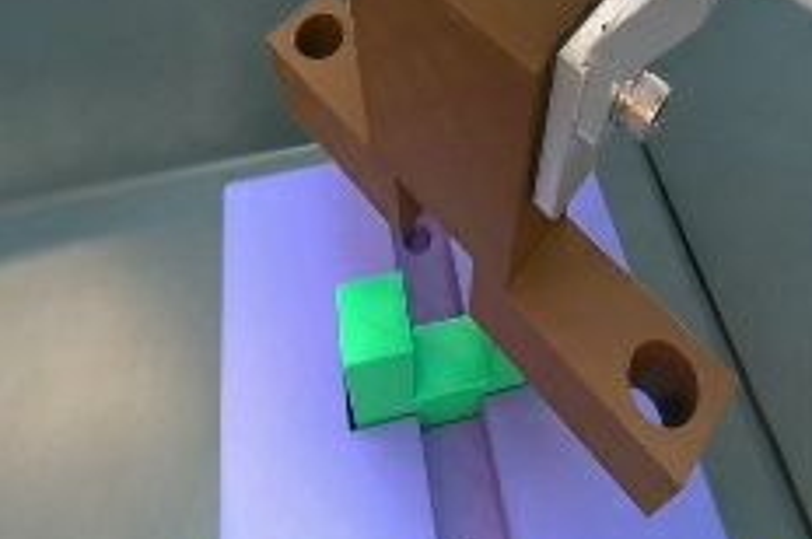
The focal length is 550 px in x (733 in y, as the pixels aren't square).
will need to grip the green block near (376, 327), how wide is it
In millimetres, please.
~29 millimetres
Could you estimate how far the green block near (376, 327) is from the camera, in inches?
~9.3 inches
